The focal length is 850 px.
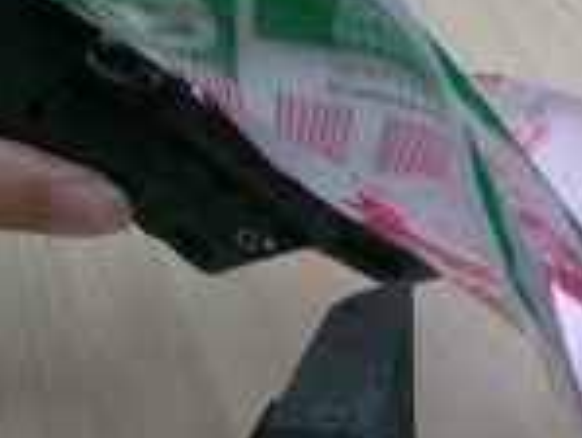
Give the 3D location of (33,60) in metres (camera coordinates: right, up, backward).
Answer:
(-0.048, 0.030, -0.187)

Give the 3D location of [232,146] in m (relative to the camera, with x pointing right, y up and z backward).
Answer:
(-0.012, 0.016, -0.200)

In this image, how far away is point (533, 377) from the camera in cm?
30.8

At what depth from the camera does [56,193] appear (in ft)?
0.649

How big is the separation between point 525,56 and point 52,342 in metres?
0.277

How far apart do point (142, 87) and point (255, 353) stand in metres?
0.150

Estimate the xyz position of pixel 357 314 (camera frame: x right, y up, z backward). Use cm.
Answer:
(0.8, -1.1, -9.6)

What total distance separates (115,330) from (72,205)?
0.456 feet

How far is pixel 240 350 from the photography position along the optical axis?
321 mm

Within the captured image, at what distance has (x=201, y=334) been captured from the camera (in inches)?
12.87

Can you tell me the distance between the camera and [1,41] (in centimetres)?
18.5

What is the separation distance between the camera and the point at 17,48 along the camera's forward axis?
0.610 feet

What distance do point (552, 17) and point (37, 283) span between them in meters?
0.310

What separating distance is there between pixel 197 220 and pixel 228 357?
5.01 inches

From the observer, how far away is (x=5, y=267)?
35.1 cm

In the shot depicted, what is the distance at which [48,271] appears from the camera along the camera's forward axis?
1.148 ft

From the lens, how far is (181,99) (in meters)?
0.198
